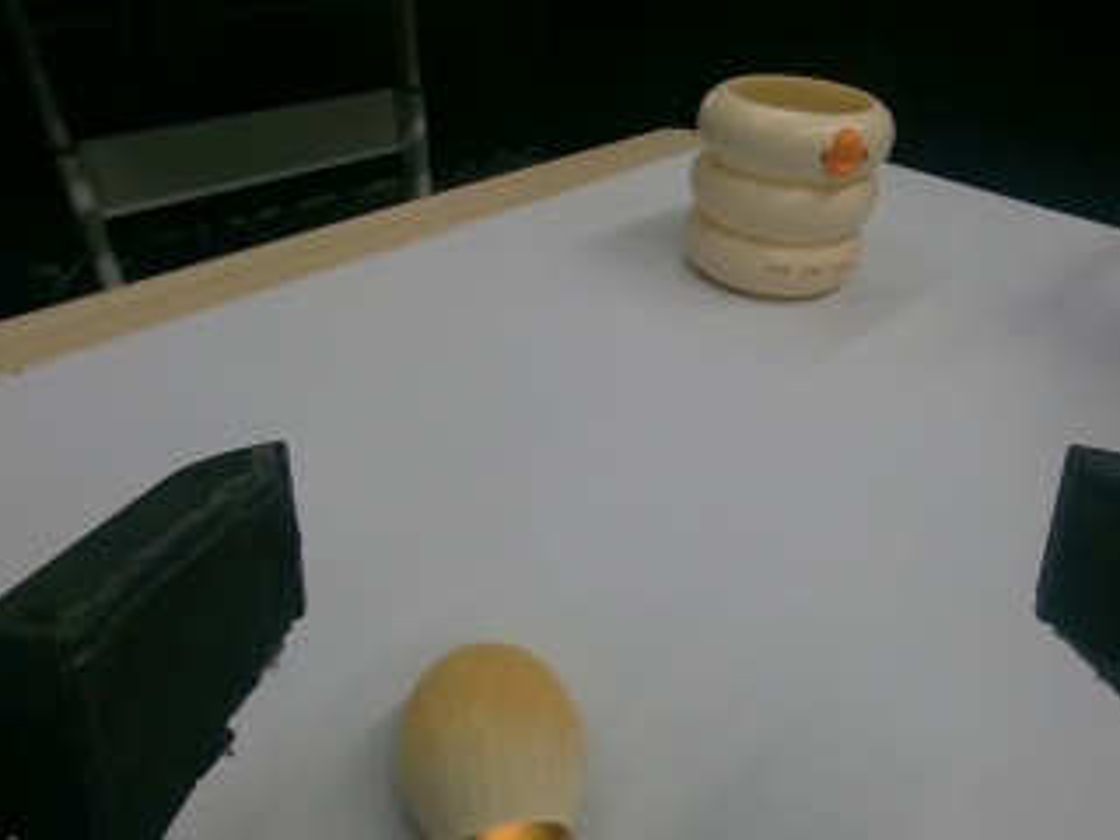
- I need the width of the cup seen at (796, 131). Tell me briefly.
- 10.0 cm, roughly.
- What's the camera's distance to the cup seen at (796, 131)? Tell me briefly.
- The depth is 36.6 cm.
